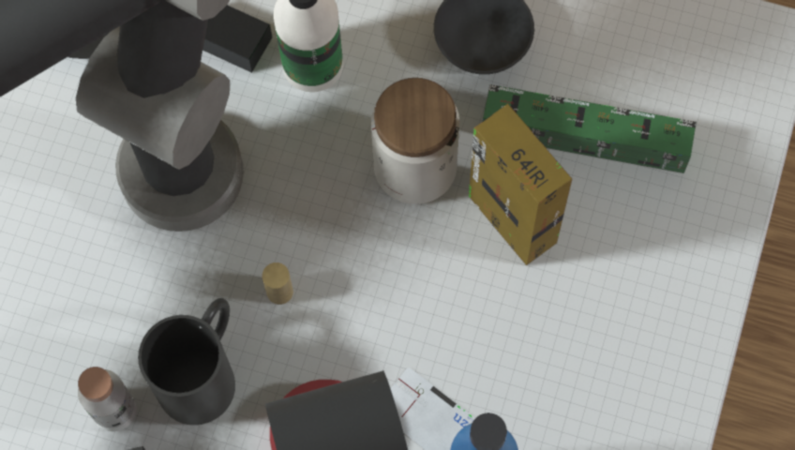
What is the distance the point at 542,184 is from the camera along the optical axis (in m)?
1.485

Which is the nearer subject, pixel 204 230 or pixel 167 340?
pixel 167 340

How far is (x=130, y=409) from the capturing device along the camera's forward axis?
1.573m

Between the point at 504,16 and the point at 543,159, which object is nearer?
the point at 543,159

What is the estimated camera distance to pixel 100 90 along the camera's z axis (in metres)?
1.462

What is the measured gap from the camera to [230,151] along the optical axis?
5.422ft

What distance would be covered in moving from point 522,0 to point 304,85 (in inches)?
9.50

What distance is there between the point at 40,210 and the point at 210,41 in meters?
0.242

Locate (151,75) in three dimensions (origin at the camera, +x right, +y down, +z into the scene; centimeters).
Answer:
(-21.2, -12.9, 143.3)

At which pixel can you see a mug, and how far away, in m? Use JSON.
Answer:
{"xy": [188, 365], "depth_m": 1.610}

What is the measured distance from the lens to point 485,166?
5.090ft

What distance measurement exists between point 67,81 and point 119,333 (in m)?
0.280

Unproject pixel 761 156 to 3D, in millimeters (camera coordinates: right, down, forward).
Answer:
(369, -70, 1682)

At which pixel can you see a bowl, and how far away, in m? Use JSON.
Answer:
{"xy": [484, 34], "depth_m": 1.728}

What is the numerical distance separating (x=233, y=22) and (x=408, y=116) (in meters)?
0.255

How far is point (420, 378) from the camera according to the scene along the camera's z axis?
1607mm

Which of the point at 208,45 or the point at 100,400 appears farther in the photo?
the point at 208,45

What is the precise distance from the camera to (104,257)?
1653mm

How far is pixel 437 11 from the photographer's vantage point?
1.706 metres
